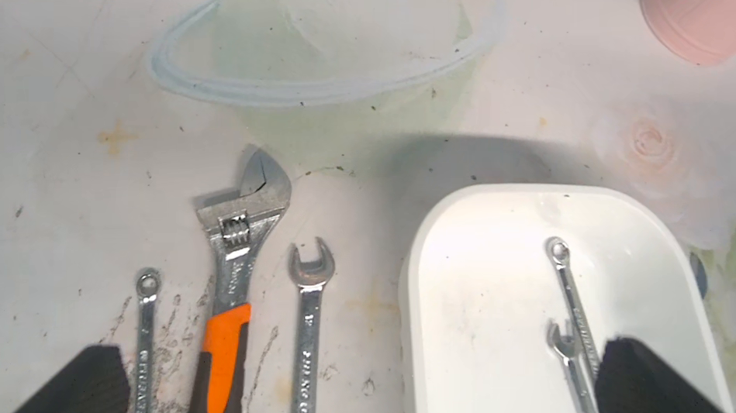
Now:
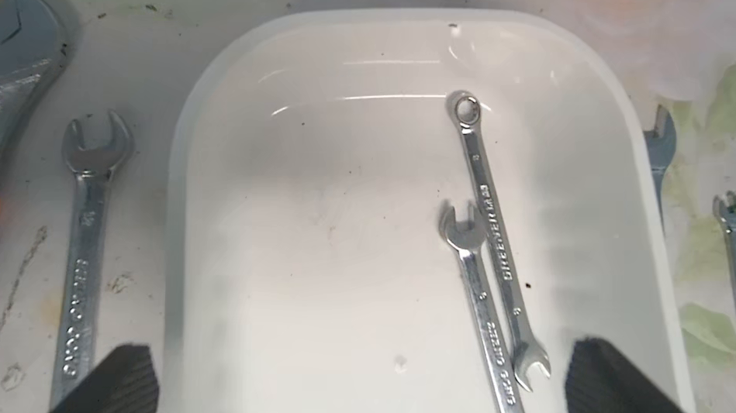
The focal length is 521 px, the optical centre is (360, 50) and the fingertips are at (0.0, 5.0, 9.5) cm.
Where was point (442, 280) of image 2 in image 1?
[553, 381]
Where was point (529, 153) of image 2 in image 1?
[605, 286]
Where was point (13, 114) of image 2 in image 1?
[259, 242]
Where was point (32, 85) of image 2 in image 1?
[273, 222]
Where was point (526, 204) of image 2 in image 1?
[608, 324]
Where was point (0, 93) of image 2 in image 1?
[253, 227]
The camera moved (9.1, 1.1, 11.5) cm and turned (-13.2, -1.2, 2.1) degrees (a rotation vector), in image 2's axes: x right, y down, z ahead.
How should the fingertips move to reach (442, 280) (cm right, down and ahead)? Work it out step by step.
In image 1: (553, 381)
Lens distortion: small
Corrected for the turn = (553, 381) rotated by (13.2, 1.2, -2.1) degrees = (553, 227)
Parallax in x = 553 − 442 = 111 px
Pixels from centre = 553 − 360 = 193 px
Depth = (focal length × move right − pixels from centre × move ahead) / parallax = (521 × 9.1 − 193 × 11.5) / 111 = (4741.1 − 2219.5) / 111 = 2521.6 / 111 = 22.7 cm
Right of the camera ≈ 3.6 cm
Down from the camera ≈ 9.3 cm
Offset = (right, down, depth) − fingertips = (3.6, 9.3, 22.7) − (0.0, 5.0, 9.5) = (3.6, 4.3, 13.2) cm
Between the fingers? no
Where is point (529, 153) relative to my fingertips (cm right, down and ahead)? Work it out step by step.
In image 1: (605, 286)
Lens distortion: small
Corrected for the turn = (605, 286) rotated by (13.2, 1.2, -2.1) degrees = (607, 146)
Parallax in x = 607 − 529 = 78 px
Pixels from centre = 607 − 360 = 247 px
Depth = (focal length × move right − pixels from centre × move ahead) / parallax = (521 × 9.1 − 247 × 11.5) / 78 = (4741.1 − 2840.5) / 78 = 1900.6 / 78 = 24.4 cm
Right of the camera ≈ 7.9 cm
Down from the camera ≈ 4.5 cm
Offset = (right, down, depth) − fingertips = (7.9, 4.5, 24.4) − (0.0, 5.0, 9.5) = (7.9, -0.5, 14.9) cm
Between the fingers? no
